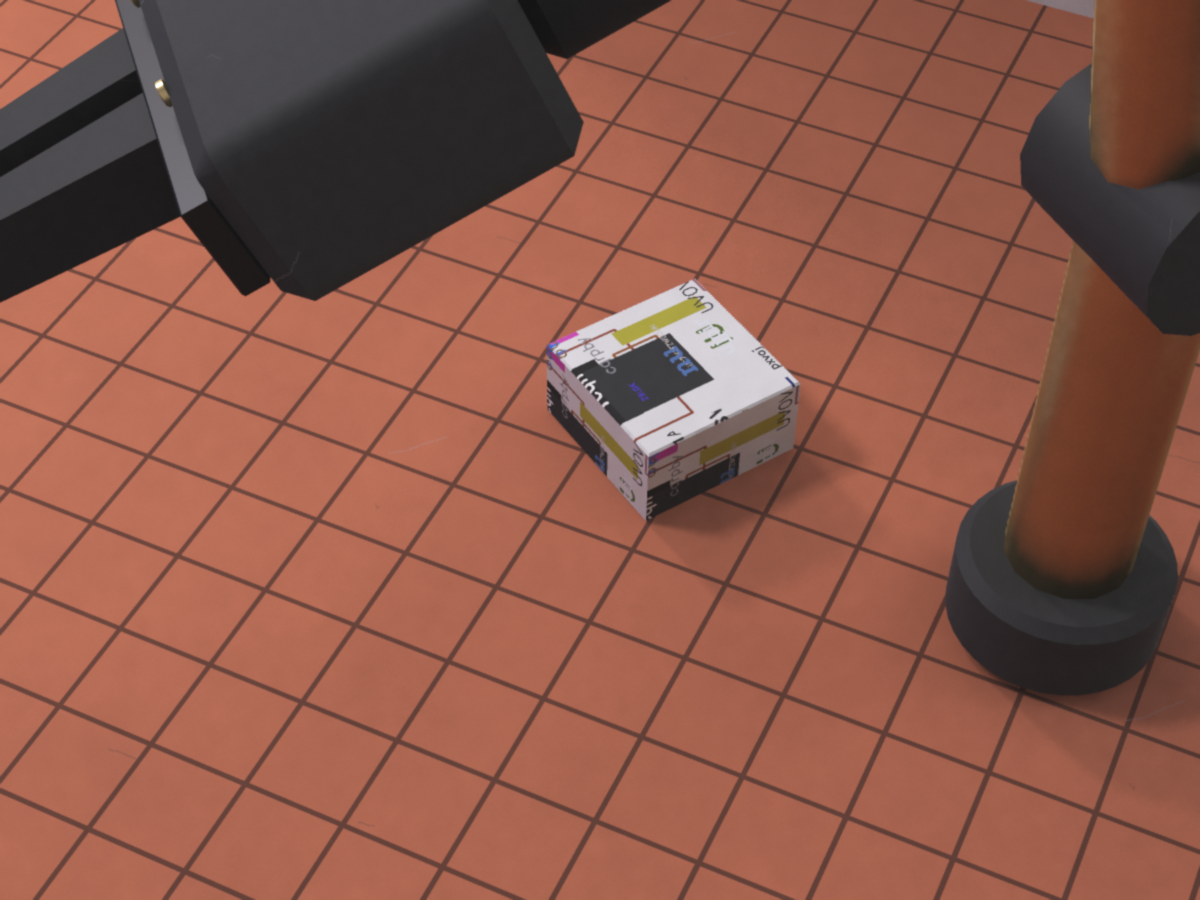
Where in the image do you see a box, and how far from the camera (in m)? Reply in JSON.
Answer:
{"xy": [671, 397], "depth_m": 0.740}

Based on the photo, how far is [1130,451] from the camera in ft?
2.064

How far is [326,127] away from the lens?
0.352 metres

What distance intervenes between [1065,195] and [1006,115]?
33.8 cm

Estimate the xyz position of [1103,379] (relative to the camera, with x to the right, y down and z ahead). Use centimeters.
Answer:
(14.5, -2.0, 61.0)

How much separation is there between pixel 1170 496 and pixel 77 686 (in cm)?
38.5

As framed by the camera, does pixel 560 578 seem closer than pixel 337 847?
No

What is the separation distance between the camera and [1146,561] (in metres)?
0.691

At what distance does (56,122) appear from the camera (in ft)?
1.299

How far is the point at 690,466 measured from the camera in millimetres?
740

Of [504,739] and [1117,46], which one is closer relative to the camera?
[1117,46]

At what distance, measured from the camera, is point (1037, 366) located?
801 millimetres

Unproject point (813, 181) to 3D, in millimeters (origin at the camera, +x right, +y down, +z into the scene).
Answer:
(88, -110, 873)

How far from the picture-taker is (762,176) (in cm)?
87.5

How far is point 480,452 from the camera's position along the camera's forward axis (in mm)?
768

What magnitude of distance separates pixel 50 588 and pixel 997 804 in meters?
0.323

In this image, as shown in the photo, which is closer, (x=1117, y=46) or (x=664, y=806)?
(x=1117, y=46)

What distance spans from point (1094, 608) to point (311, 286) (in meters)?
0.378
